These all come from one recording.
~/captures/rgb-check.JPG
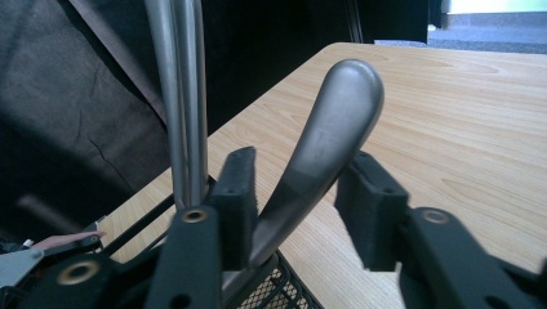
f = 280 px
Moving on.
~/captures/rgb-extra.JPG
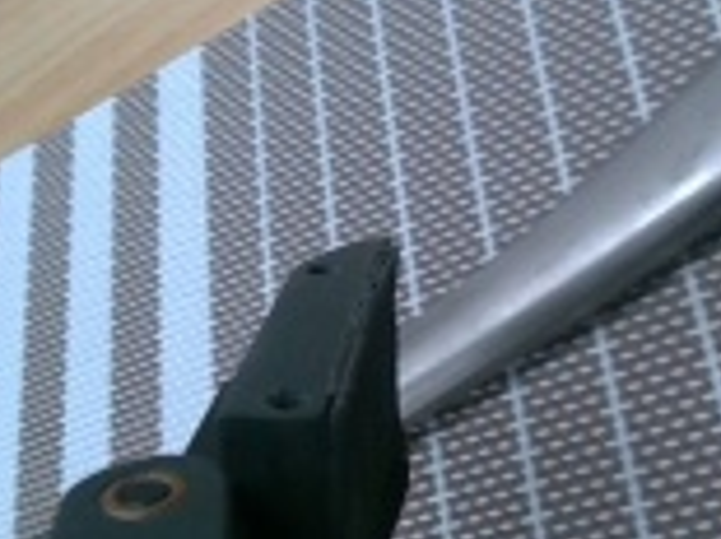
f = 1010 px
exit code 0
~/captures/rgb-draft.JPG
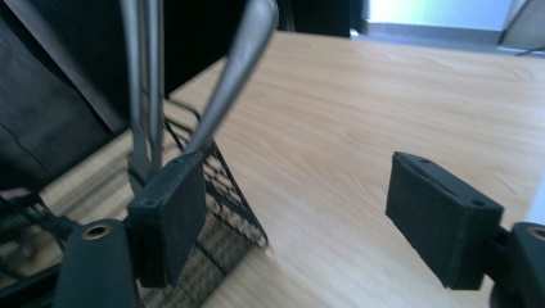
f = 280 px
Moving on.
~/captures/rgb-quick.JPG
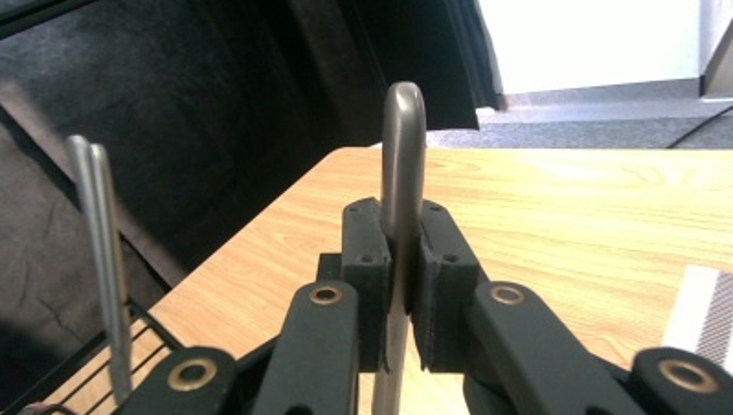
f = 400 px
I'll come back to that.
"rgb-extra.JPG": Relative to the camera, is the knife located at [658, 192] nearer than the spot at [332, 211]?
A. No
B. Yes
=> B.
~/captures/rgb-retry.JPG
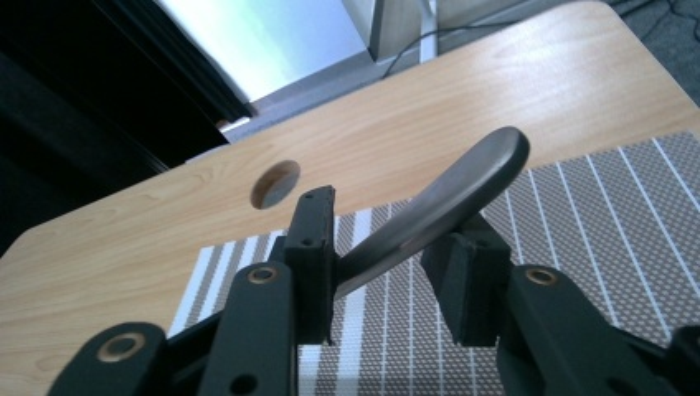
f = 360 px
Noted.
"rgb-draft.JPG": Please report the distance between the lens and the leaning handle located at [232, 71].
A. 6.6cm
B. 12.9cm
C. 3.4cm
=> B.
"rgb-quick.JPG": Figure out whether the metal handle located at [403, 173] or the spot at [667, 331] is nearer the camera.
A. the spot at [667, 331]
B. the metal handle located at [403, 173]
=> B.
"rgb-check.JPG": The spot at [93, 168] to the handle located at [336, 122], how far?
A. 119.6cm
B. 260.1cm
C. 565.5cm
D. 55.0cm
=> A.
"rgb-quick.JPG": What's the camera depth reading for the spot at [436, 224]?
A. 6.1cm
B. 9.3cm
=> B.
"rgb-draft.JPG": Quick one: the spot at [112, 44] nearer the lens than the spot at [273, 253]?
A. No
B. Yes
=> A.
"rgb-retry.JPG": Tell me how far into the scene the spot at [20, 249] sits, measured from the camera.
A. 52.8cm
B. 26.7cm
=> A.
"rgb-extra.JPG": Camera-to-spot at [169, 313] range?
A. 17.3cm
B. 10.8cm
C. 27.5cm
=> A.
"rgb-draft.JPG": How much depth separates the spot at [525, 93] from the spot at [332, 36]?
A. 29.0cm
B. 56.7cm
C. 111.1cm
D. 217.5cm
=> C.
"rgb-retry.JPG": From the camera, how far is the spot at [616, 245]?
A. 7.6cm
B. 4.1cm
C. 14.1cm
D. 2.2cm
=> C.
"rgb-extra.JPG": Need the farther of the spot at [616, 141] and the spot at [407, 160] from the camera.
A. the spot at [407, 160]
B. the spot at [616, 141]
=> A.
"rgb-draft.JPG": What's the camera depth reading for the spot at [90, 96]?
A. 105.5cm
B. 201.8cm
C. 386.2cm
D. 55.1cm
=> A.
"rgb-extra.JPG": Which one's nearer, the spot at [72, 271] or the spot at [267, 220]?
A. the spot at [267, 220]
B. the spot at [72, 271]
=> A.
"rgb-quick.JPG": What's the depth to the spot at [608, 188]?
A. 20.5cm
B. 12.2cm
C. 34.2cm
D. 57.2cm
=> C.
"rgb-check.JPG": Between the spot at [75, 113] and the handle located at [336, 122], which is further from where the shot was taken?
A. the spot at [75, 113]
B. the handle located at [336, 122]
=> A.
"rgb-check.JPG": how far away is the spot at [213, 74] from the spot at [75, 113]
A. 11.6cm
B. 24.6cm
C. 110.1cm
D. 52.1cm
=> D.
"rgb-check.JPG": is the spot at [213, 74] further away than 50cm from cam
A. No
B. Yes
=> B.
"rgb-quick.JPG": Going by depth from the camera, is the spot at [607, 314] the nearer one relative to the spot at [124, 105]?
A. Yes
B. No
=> A.
